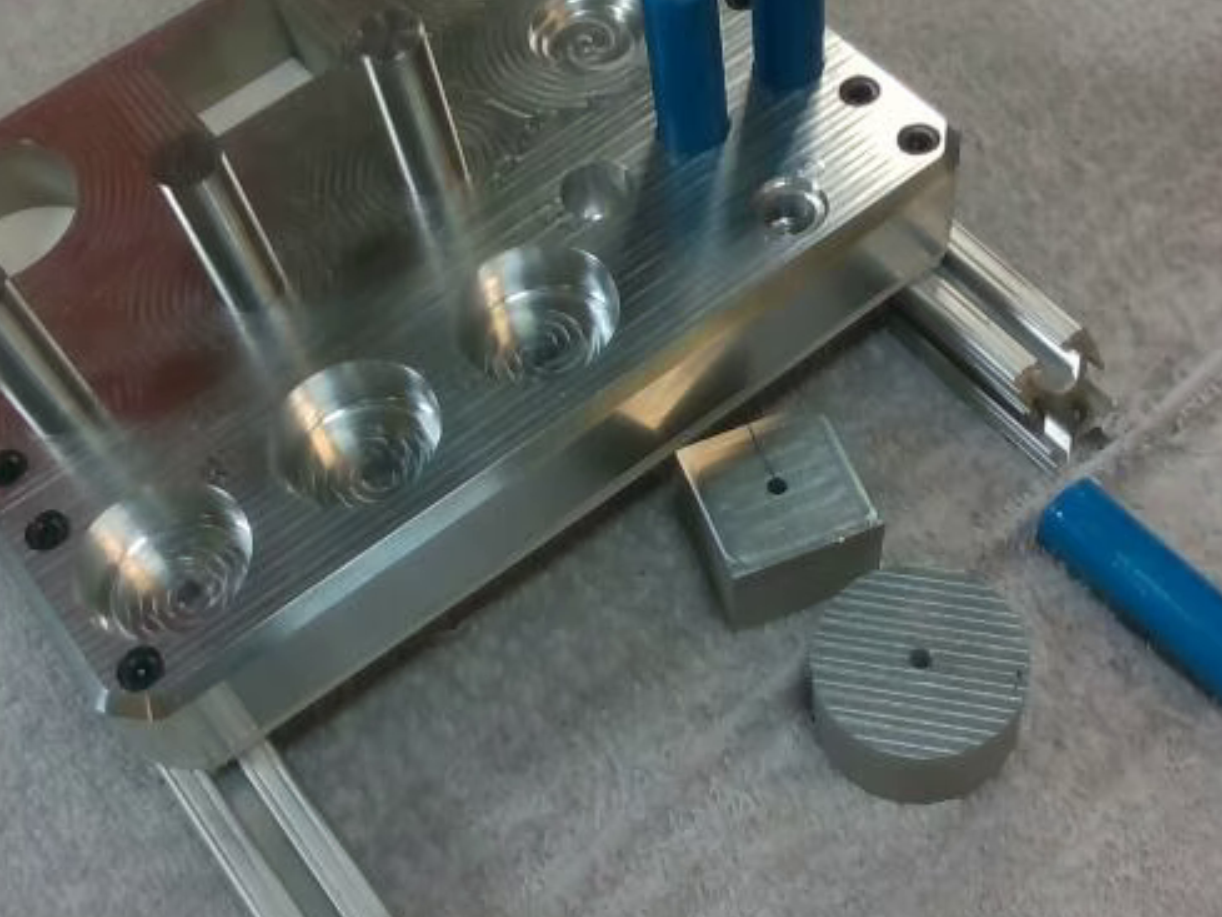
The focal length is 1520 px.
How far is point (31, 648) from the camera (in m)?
0.404
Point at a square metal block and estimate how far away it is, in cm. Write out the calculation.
Position in the image: (785, 515)
Edge pixels: (751, 426), (815, 602)
Apparent size = √((815 - 751)² + (602 - 426)²) = 187 px
Physical size ≈ 4.6 cm
Depth = focal length × physical size / apparent size = 1520 × 4.6 / 187 = 37.4 cm
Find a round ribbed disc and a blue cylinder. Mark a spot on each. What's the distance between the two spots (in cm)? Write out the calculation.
Round ribbed disc: at (918, 653), depth ≈ 34.4 cm
Blue cylinder: at (1145, 583), depth ≈ 36.0 cm
Difference in the image plane ≈ 5.8 cm
Depth difference = 36.0 - 34.4 = 1.6 cm
Distance = √(difference in the image plane² + depth difference²) = √(5.8² + 1.6²) = 6.0 cm
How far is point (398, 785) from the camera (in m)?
0.374
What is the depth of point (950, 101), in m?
0.454
